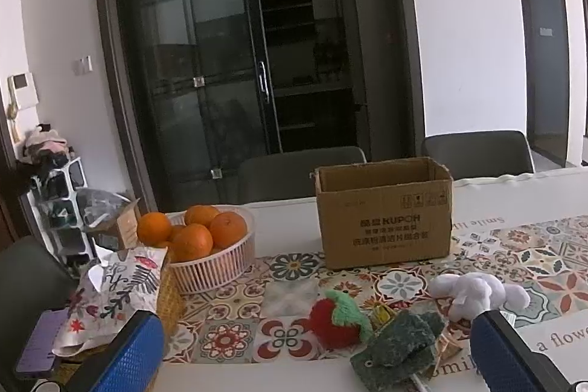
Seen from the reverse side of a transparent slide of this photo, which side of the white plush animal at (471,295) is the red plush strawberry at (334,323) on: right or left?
right

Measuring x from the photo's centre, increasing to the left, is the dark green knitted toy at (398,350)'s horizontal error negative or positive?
negative

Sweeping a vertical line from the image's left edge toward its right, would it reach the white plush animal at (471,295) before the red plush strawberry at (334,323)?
no

